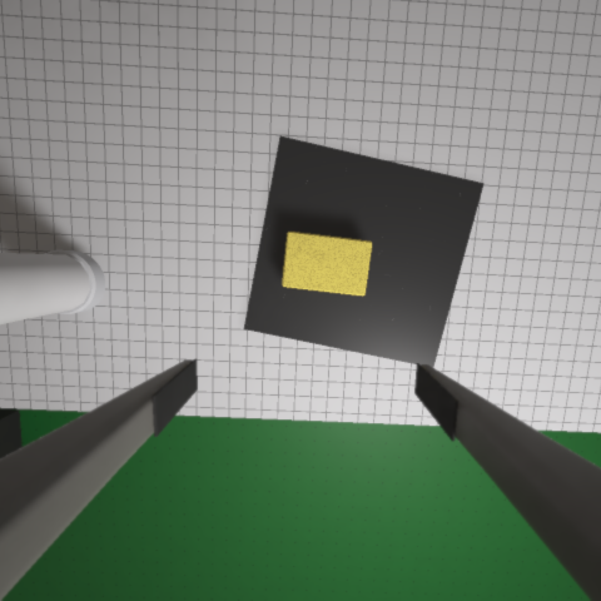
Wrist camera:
Gripper-to-sponge seen at [326, 263] alignment offset, please. No need to be exact. Write numbers in words.
Two centimetres to the right and five centimetres up.
Does pointing the jaws straight at point [460, 124] require an upward or a downward shift in the gripper camera image?
Up.
How far forward of the tool tip is the sponge seen at [326, 263], along the tool axis? No need to be exact. Write numbers in words.
Twenty-six centimetres.
What's the move from fingertips to point [427, 288], per gripper axis? No need to be exact. Write numbers in words.
Eighteen centimetres to the right, one centimetre up and thirty centimetres forward.
How much left-right adjustment before the fingers are lined up with point [460, 124]? No need to be exact. Write numbers in words.
Twenty-one centimetres to the right.
Left/right offset of point [222, 381] with respect to the end effector? No need to be exact. Write numbers in words.
Thirteen centimetres to the left.
Looking at this photo, what's the depth of point [222, 381]? No need to be exact. Write numbers in words.
Forty-five centimetres.
remaining gripper advance to point [460, 124]? No need to be exact. Write numbers in words.
Thirty centimetres.
